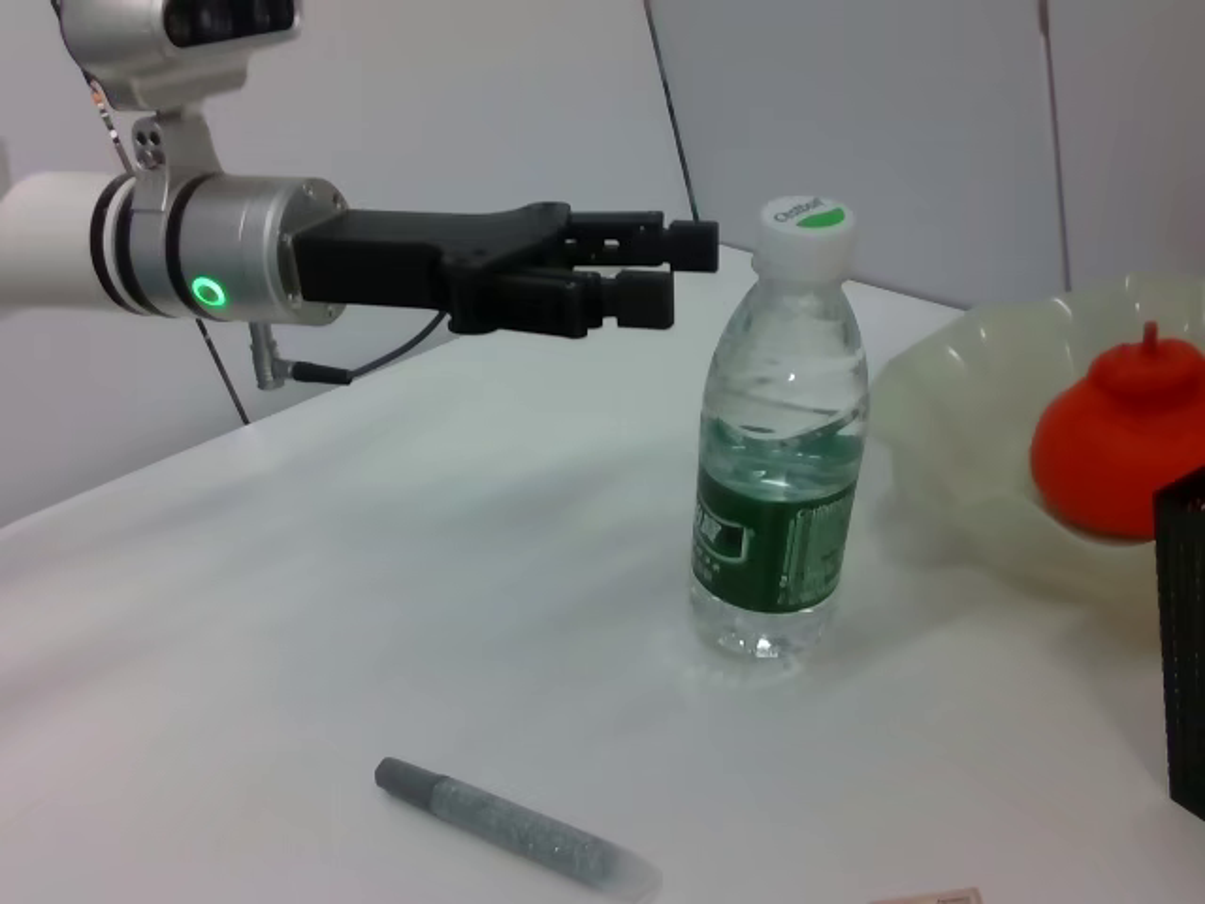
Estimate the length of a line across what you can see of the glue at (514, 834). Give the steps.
Actual span ~ 1.6 cm
Opposite edges: (507, 852), (526, 809)
Span in pixels = sqrt((526 - 507)**2 + (852 - 809)**2) = 47 px
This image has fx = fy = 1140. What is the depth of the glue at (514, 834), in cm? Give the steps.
Distance from the camera = focal length * actual span / span in pixels = 1140 * 1.6 / 47 = 38.8 cm
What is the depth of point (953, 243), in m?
0.69
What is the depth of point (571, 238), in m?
0.42
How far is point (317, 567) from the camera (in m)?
0.63
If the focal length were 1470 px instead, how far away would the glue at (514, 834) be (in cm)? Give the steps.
Distance from the camera = focal length * actual span / span in pixels = 1470 * 1.6 / 47 = 50.0 cm
